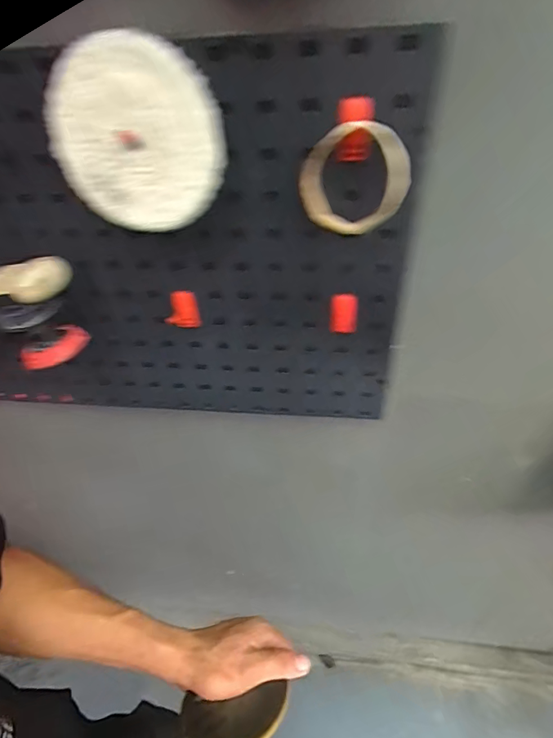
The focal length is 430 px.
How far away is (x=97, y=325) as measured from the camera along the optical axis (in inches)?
21.55

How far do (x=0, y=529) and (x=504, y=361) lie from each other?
588 mm

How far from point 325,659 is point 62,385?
3.451 ft

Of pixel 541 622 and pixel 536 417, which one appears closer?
pixel 536 417

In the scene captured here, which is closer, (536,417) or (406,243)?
(406,243)

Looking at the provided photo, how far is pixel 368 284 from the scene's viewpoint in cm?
47.3

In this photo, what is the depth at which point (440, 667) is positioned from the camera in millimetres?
1122

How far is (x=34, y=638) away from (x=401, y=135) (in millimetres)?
543

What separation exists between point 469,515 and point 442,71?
67.6 cm

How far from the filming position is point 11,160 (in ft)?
1.421

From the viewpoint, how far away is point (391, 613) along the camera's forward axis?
3.574 feet

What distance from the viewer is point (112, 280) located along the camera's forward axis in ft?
1.681

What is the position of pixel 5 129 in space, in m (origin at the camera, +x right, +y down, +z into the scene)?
(-0.261, -0.230, 0.410)

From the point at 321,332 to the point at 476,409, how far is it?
27.2cm

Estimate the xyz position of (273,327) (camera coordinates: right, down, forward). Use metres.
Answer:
(-0.004, -0.053, 0.537)

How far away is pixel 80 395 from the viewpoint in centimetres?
65.2

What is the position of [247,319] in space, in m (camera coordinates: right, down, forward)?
(-0.036, -0.062, 0.534)

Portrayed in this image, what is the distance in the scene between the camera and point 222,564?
1.016 metres

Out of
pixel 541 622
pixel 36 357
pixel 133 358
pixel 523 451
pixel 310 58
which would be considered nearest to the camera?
pixel 310 58

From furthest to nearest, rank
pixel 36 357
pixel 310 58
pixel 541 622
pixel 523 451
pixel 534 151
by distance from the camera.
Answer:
pixel 541 622 → pixel 523 451 → pixel 36 357 → pixel 534 151 → pixel 310 58

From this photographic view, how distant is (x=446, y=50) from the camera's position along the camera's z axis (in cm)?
33.9

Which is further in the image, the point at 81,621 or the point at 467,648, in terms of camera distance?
the point at 467,648

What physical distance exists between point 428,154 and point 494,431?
1.402 feet
